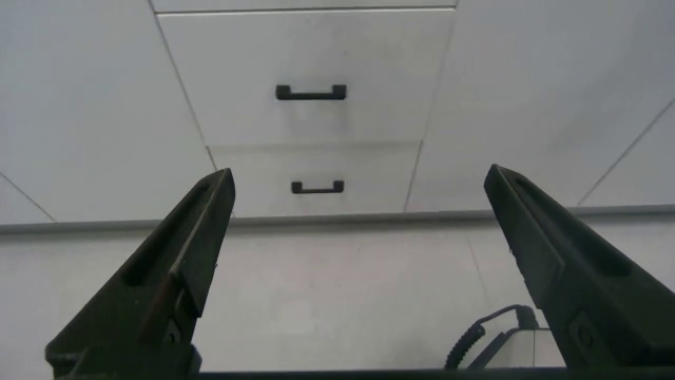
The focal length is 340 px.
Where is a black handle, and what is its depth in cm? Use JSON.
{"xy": [285, 94], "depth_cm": 49.4}
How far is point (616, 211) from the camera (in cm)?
93.4
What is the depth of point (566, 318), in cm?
8.5
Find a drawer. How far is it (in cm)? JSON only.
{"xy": [369, 51], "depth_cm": 46.4}
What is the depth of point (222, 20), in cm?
42.3
